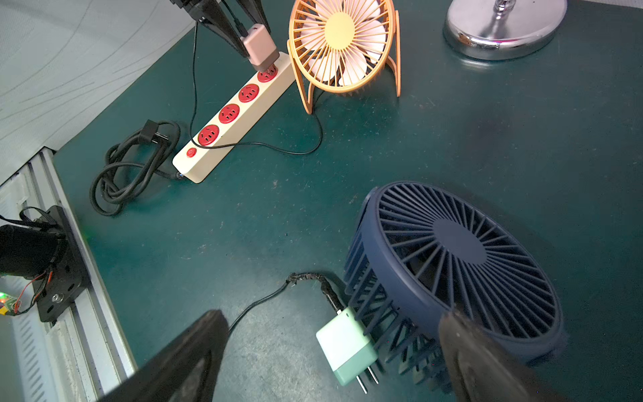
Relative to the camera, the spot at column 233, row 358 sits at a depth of 0.247m.
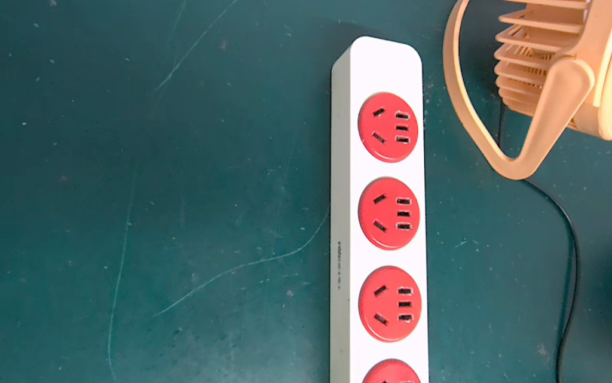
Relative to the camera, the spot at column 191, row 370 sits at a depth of 0.197m.
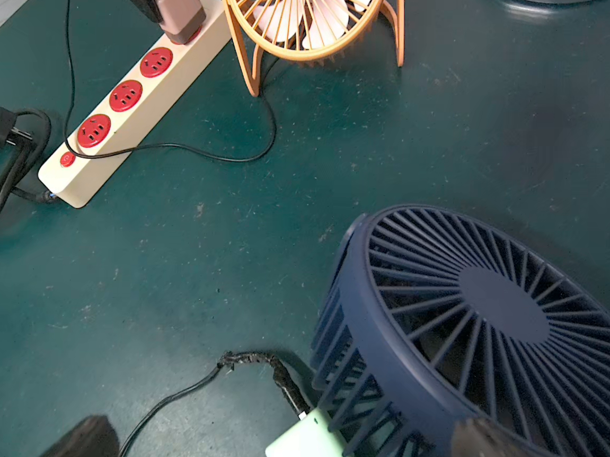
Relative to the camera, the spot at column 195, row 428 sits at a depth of 0.242m.
